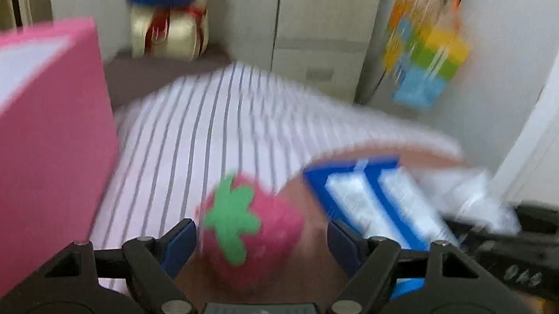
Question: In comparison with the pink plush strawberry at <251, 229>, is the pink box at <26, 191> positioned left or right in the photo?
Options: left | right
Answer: left

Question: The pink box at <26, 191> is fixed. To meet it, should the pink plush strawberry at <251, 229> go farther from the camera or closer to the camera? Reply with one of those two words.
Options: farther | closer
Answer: closer

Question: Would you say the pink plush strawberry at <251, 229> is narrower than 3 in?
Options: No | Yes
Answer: Yes

